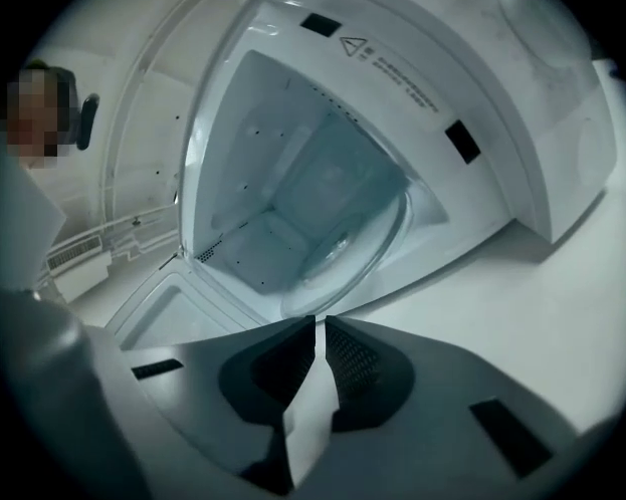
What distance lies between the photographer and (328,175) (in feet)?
1.063

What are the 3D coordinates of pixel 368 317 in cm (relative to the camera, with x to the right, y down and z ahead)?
(5.9, 7.4, 15.2)

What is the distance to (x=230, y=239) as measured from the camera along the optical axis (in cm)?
28.9

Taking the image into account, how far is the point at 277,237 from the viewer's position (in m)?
0.394

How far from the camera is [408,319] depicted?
11.0 centimetres

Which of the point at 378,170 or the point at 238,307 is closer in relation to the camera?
the point at 238,307

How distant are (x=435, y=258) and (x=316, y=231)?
341 mm

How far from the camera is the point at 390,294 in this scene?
0.145 meters

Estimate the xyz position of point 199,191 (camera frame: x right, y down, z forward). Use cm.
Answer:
(-12.2, -6.2, 13.5)

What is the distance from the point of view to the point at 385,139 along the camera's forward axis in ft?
0.214

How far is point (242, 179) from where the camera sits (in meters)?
0.228

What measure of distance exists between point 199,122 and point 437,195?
0.184m

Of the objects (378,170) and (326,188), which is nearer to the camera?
(378,170)

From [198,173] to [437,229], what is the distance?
20.3cm

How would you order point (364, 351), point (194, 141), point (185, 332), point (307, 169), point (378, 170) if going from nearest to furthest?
point (364, 351)
point (194, 141)
point (185, 332)
point (378, 170)
point (307, 169)

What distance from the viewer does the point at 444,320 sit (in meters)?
0.083

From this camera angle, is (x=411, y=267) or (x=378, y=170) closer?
(x=411, y=267)

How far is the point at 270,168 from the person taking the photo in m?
0.285

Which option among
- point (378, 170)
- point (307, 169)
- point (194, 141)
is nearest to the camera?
point (194, 141)

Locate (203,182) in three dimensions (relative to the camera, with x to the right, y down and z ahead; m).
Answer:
(-0.114, -0.069, 0.131)

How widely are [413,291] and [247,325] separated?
0.793 feet

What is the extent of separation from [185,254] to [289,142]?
28.1cm

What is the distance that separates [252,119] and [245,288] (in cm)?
25.2
